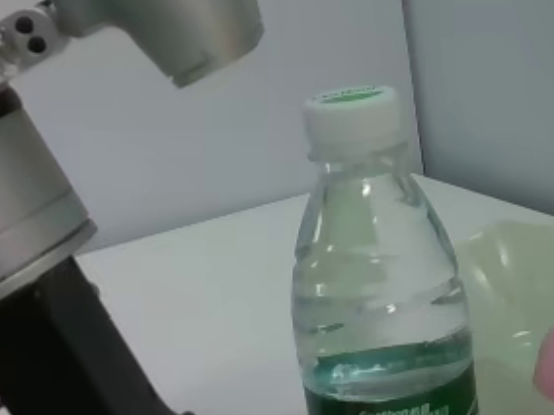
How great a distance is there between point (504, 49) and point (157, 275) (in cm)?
29.5

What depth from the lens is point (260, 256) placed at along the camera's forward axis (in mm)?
828

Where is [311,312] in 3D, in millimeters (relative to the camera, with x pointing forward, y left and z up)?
(389, -11, -35)

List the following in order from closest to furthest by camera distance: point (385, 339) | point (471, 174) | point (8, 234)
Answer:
point (8, 234) → point (385, 339) → point (471, 174)

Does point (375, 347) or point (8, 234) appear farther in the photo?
point (375, 347)

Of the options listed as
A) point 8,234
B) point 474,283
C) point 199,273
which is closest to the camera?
point 8,234

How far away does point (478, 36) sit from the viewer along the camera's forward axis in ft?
2.857

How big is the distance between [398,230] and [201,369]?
29.2 centimetres

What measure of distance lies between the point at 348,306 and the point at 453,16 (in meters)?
0.558

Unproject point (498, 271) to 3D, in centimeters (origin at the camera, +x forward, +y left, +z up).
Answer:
(60.2, -11.4, -3.4)

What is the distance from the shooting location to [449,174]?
972 mm

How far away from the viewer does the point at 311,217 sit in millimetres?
393

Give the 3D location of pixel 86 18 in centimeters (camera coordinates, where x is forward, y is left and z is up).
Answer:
(34.8, 5.4, 5.5)

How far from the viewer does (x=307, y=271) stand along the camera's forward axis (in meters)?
0.391

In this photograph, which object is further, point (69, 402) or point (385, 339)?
point (385, 339)

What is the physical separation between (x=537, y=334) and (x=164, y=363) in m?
0.207

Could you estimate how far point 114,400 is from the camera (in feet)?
1.105

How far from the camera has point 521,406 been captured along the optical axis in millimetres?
460

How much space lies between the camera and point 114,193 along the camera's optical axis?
2.999 feet

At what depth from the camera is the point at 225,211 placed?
0.951 metres

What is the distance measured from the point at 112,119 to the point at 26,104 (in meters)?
0.062

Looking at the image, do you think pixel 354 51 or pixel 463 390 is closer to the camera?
pixel 463 390

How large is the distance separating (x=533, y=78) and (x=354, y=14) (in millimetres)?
191
